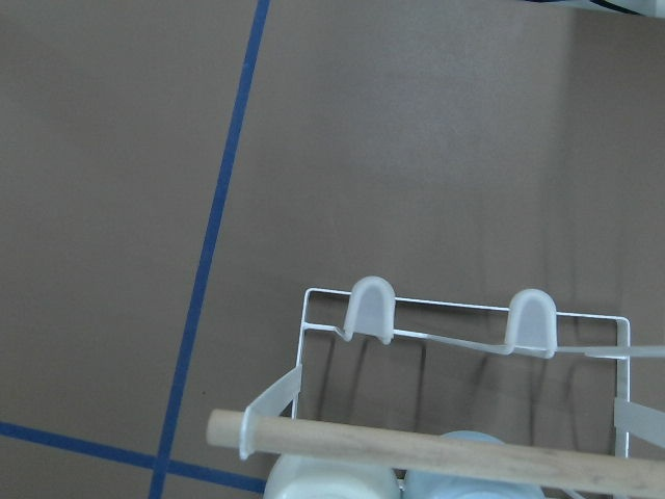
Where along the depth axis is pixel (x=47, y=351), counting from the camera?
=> Estimated at 37.1 centimetres.
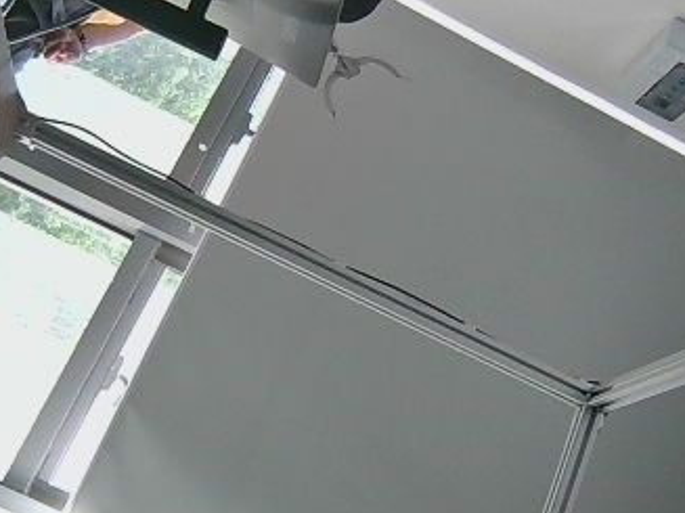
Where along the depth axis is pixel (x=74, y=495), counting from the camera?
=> Estimated at 238.7 centimetres.
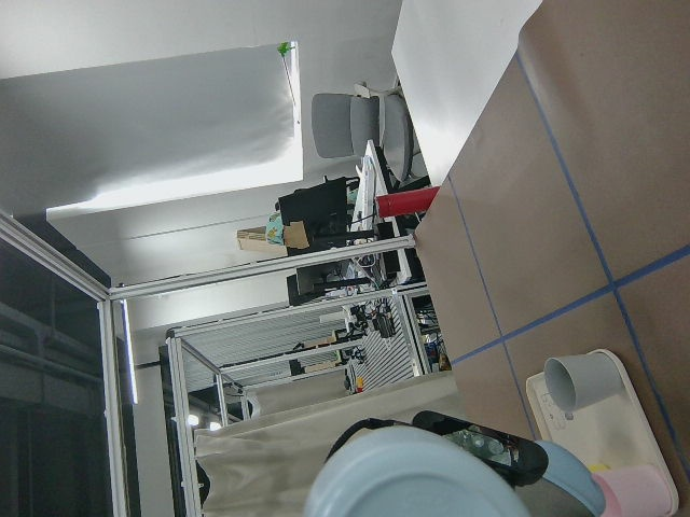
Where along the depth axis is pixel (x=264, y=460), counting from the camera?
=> Estimated at 185.1 centimetres.
